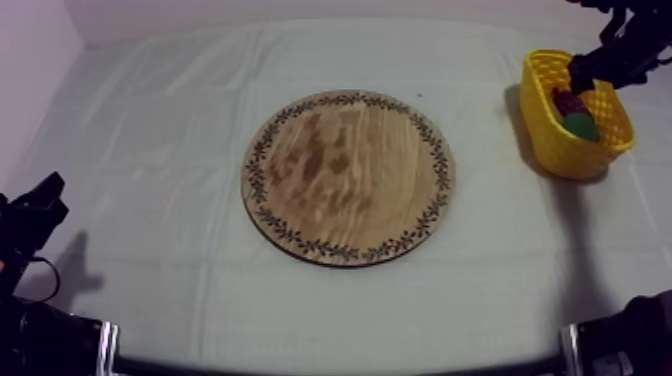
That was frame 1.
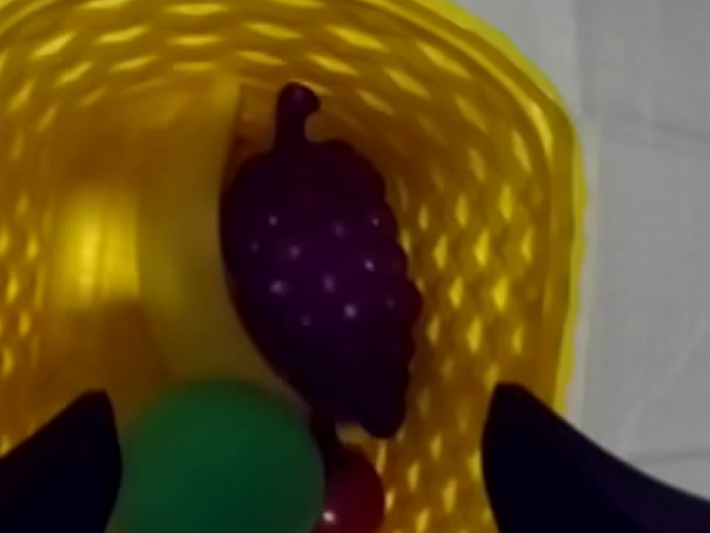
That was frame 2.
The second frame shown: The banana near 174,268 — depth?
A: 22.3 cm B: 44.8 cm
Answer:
A
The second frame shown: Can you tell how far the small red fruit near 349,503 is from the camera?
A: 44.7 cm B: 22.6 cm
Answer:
B
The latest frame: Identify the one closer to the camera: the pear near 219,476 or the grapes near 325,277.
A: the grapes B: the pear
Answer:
B
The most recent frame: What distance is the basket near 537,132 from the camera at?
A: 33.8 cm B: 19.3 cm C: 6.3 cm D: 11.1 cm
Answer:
B
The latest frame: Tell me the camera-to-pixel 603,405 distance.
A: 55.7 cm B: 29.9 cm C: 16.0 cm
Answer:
B
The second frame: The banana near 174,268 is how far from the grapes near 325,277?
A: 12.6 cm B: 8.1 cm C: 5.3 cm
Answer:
C
